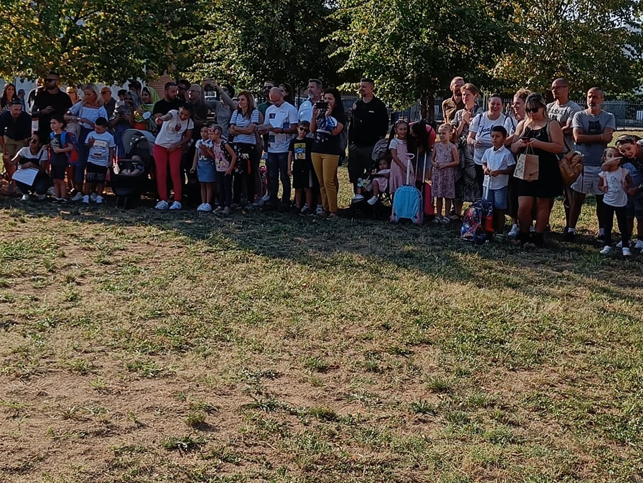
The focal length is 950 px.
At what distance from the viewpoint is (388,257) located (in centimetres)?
1057

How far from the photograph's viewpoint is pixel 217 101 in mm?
15667

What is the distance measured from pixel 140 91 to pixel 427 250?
7.94m

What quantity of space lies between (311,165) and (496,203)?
2.95 metres

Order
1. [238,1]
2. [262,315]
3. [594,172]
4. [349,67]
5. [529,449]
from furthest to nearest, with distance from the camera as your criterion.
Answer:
[238,1] > [349,67] > [594,172] > [262,315] > [529,449]

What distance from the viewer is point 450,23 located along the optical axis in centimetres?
1917

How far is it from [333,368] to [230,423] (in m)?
1.30

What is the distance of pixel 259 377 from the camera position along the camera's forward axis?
6.52 m

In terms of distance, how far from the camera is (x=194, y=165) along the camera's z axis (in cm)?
1392

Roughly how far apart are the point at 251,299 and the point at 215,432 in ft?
10.3

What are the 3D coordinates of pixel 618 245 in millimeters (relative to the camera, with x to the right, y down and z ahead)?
(3410, 40, 11067)

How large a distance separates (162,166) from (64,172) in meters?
1.61

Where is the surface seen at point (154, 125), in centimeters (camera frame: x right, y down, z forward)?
(-257, -178, 1447)

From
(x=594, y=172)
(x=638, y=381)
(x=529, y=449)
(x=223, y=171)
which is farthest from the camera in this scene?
(x=223, y=171)

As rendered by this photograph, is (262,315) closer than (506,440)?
No

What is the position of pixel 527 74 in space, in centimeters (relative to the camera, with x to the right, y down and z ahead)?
(549, -446, 2532)

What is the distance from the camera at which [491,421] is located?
19.1 ft

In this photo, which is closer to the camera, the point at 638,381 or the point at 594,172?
the point at 638,381

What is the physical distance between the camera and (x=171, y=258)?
33.9 ft

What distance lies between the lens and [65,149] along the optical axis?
1412cm

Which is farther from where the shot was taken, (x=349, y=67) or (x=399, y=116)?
(x=349, y=67)

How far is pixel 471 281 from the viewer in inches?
373

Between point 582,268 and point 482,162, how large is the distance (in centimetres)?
212
